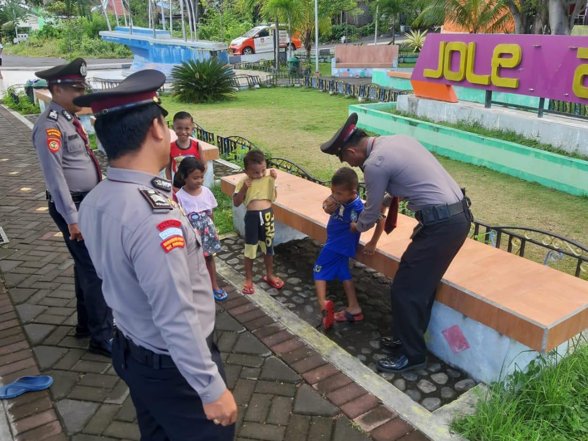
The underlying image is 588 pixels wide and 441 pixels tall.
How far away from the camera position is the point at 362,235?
14.4 feet

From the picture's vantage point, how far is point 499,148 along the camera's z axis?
8.70 meters

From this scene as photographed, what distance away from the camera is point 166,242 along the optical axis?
1.73 m

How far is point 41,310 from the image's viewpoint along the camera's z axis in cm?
436

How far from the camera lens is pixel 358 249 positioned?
13.8 ft

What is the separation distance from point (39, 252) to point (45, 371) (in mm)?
2299

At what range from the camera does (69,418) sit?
3.15 m

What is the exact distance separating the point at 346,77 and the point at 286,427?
2015cm

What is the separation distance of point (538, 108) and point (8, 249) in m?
8.60

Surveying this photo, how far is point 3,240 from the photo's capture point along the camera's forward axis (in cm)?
580

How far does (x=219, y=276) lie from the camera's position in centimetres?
498

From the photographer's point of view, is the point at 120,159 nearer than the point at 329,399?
Yes

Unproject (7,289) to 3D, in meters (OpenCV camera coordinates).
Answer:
(-2.63, 0.63, 4.71)

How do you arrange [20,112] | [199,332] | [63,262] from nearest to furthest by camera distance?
[199,332]
[63,262]
[20,112]

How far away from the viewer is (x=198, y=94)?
52.2ft

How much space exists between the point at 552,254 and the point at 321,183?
2903mm

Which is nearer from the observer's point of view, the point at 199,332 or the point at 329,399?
the point at 199,332

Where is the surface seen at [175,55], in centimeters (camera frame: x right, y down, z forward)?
(-482, -670, 2095)

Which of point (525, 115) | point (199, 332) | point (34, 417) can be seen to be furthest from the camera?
point (525, 115)

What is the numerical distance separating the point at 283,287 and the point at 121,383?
175 cm

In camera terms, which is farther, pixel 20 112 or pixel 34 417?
pixel 20 112

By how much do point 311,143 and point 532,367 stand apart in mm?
7762

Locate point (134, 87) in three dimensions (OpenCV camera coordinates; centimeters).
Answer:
(-57, -48, 185)
